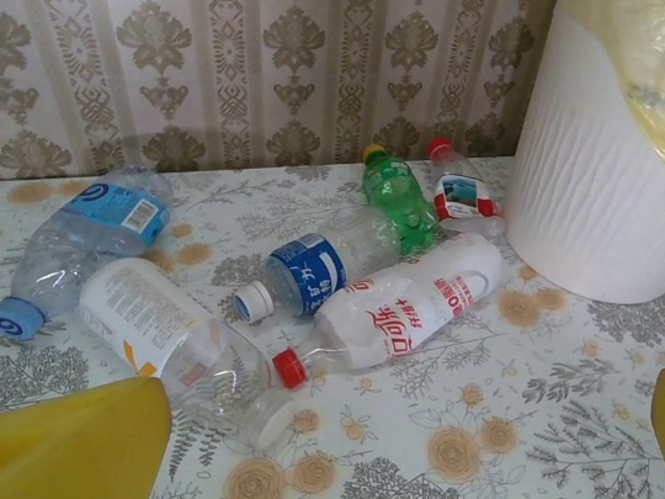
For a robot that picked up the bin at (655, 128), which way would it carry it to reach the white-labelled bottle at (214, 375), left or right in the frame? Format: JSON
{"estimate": "left"}
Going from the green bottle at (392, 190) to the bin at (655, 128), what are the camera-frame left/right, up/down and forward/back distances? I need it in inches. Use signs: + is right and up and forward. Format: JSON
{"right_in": 8.2, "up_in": 1.5, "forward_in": -6.0}
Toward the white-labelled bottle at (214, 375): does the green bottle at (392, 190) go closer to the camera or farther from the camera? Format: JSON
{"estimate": "closer"}
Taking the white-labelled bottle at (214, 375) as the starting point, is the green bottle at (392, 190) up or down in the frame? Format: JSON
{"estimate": "up"}
